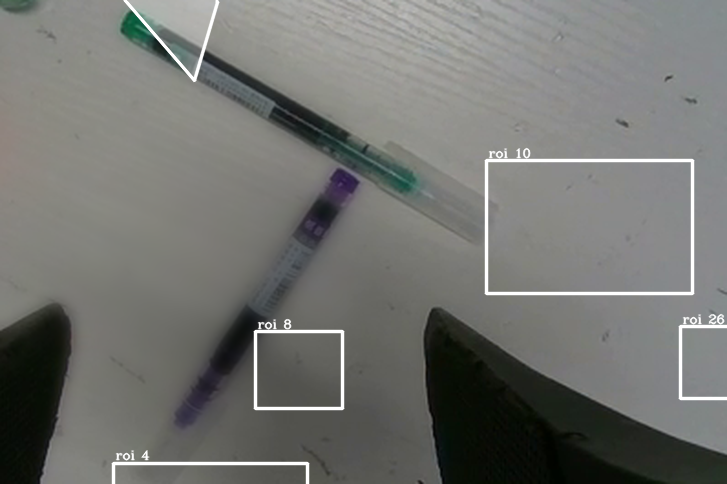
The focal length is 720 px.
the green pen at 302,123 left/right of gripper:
right
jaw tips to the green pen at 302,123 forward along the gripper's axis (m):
0.102
